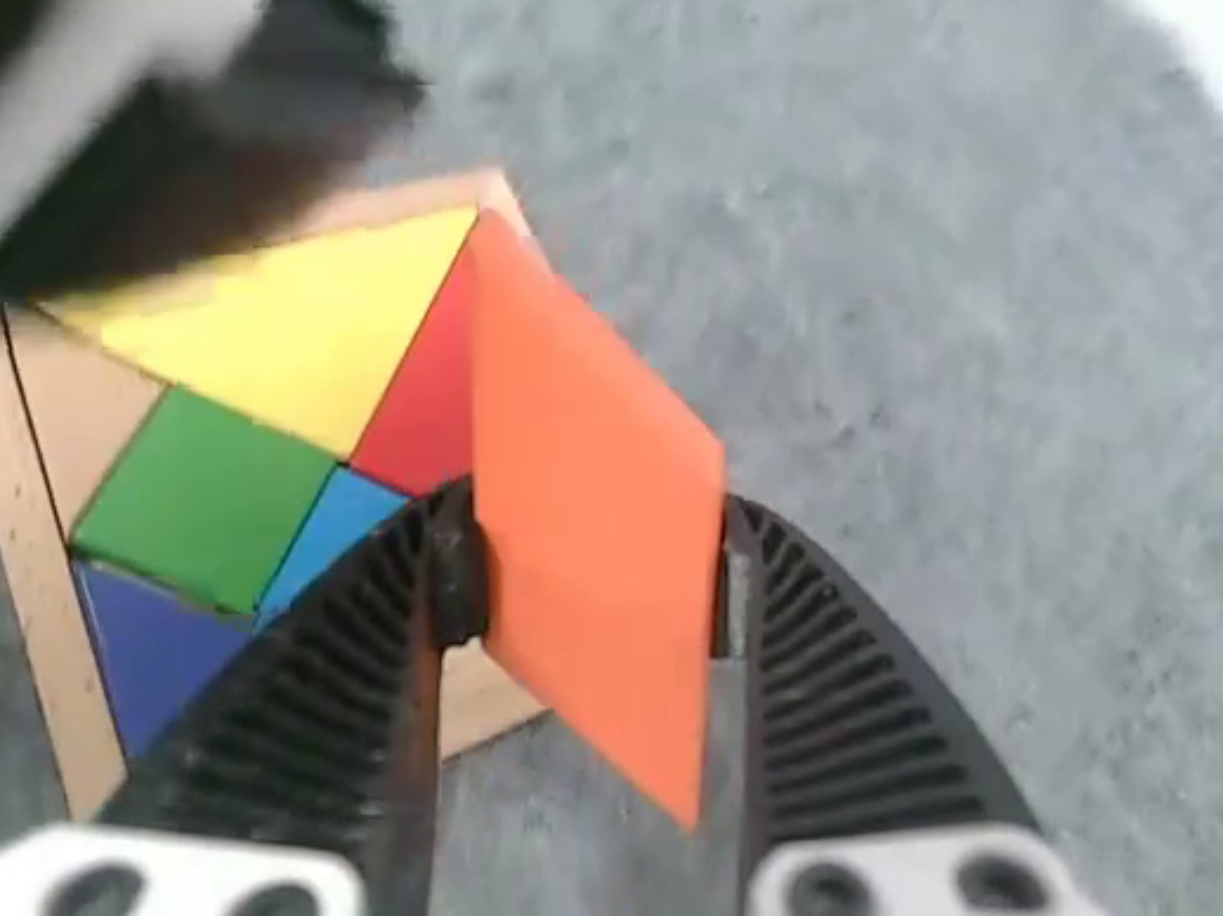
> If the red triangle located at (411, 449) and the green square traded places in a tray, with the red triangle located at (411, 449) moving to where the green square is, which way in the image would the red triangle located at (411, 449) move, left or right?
Left.
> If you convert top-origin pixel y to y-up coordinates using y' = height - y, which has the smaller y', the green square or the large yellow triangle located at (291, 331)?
The green square.
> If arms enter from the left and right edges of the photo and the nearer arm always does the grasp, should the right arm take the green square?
No.
